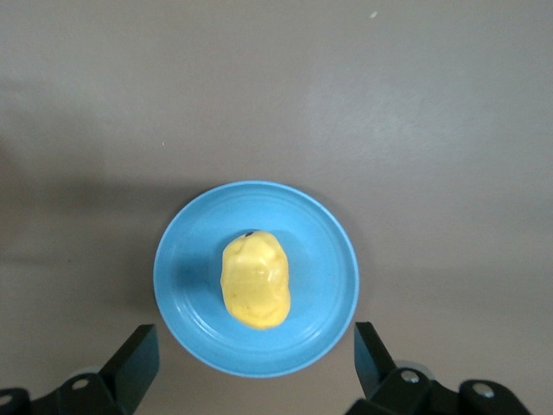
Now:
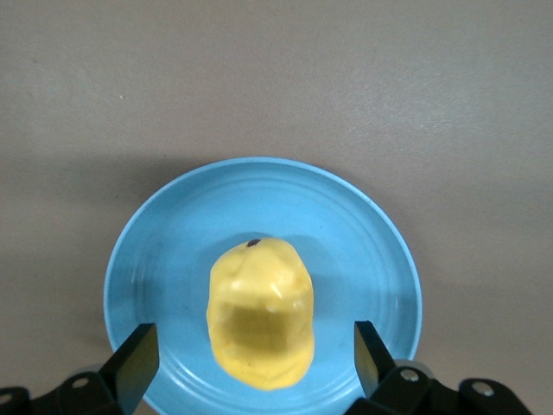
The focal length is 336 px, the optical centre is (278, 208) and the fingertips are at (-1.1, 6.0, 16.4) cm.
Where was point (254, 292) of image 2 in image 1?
[250, 263]
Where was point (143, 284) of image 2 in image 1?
[177, 265]
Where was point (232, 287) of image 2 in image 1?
[236, 260]
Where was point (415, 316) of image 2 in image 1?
[354, 281]
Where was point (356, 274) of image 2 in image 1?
[317, 255]
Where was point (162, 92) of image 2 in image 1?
[187, 138]
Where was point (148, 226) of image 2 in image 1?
[181, 227]
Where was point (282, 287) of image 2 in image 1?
[267, 259]
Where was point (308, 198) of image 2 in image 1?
[284, 206]
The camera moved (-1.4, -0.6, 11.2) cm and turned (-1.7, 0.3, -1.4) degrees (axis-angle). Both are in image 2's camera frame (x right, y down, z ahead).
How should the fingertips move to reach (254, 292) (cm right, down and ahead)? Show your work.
Match in image 1: (250, 263)
Lens distortion: small
With the camera's turn undone = (250, 263) rotated by (1.7, -0.3, 1.4) degrees = (247, 252)
Disparity in y = 252 - 292 = -40 px
Pixels from centre = 252 - 208 = 44 px
Depth = (focal length * move down - pixels from centre * move ahead) / disparity = (336 * (-0.6) - 44 * 11.2) / (-40) = (-201.6 - 492.8) / (-40) = -694.4 / (-40) = 17.4 cm
Right of the camera = (x - centre x) * depth / focal length = (254 - 278) * 17.4 / 336 = -1.2 cm
Down from the camera = (y - centre y) * depth / focal length = (292 - 208) * 17.4 / 336 = 4.3 cm
Offset = (right, down, depth) - fingertips = (-1.2, 4.3, 17.4) - (-1.1, 6.0, 16.4) = (-0.1, -1.7, 1.0) cm
If I closed now, would that point be between the fingertips? maybe
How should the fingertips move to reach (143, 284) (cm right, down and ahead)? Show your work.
Match in image 1: (177, 265)
Lens distortion: small
With the camera's turn undone = (177, 265) rotated by (1.7, -0.3, 1.4) degrees = (174, 252)
Disparity in y = 252 - 284 = -32 px
Pixels from centre = 252 - 208 = 44 px
Depth = (focal length * move down - pixels from centre * move ahead) / disparity = (336 * (-0.6) - 44 * 11.2) / (-32) = (-201.6 - 492.8) / (-32) = -694.4 / (-32) = 21.7 cm
Right of the camera = (x - centre x) * depth / focal length = (143 - 278) * 21.7 / 336 = -8.7 cm
Down from the camera = (y - centre y) * depth / focal length = (284 - 208) * 21.7 / 336 = 4.9 cm
Offset = (right, down, depth) - fingertips = (-8.7, 4.9, 21.7) - (-1.1, 6.0, 16.4) = (-7.6, -1.1, 5.3) cm
If I closed now, would that point be between the fingertips? no
